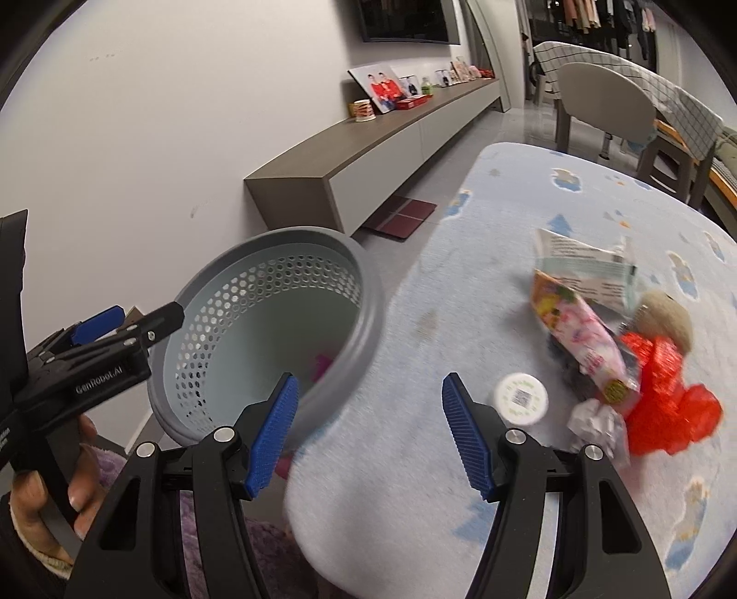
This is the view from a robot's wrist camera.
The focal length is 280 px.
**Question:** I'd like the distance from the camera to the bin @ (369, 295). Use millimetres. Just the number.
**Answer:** 224

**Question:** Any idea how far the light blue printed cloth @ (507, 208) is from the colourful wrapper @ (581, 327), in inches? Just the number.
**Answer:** 8.3

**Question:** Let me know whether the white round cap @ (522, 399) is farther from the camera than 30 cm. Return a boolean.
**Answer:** false

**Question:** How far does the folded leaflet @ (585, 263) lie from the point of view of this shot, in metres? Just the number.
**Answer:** 0.182

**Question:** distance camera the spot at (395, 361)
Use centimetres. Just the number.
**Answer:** 20.9

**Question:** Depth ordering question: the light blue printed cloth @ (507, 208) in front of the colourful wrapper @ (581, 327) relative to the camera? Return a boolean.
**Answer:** false

